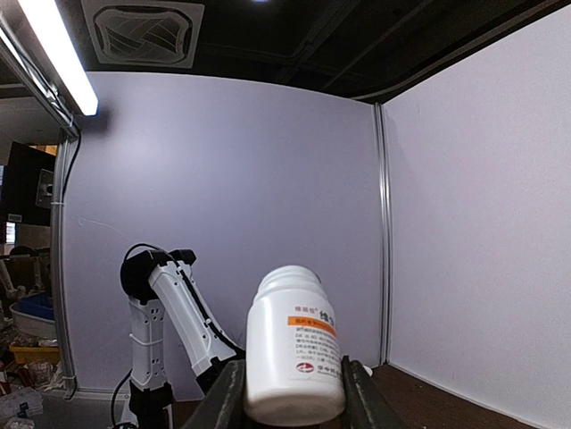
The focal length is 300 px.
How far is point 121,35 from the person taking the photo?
1866 mm

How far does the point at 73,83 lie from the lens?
1.575ft

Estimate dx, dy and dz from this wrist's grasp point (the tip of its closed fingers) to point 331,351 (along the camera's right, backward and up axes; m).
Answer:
(0.012, 0.002, 0.010)

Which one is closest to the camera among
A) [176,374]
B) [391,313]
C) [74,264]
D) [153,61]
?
[74,264]

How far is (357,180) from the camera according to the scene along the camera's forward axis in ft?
3.294

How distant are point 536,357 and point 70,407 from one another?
44.20 inches

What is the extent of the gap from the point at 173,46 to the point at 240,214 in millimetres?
2070

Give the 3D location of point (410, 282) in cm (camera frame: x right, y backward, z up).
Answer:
(39.3, -91.4, -22.9)

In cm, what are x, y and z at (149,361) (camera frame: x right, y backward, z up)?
(-25.8, -47.0, -27.4)

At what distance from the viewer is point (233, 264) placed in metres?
0.822

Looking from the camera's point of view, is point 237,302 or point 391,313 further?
point 391,313

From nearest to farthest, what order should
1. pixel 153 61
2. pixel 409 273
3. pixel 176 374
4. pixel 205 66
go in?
pixel 176 374 < pixel 409 273 < pixel 153 61 < pixel 205 66

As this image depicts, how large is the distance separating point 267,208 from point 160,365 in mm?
519

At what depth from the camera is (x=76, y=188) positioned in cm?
67.2

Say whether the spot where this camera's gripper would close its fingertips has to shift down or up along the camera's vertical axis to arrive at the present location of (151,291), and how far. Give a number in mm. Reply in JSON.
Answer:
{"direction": "down", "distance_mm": 79}

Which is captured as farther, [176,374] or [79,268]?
[176,374]

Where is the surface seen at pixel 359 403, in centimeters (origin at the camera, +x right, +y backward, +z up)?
(1.8, -6.6, -4.9)

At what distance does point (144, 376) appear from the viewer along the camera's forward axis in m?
0.467

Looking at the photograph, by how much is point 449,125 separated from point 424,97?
0.485 ft

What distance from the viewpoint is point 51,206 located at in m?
0.631

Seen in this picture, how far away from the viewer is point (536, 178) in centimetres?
52.1

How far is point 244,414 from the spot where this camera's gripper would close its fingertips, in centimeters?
2.2

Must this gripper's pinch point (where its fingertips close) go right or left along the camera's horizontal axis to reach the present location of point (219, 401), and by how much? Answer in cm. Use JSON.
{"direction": "left", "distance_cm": 2.0}

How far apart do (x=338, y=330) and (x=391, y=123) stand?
0.736 m

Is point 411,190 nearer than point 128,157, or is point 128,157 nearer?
point 128,157

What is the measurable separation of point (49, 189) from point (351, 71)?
132.99 inches

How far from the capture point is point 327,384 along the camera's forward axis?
0.076 m
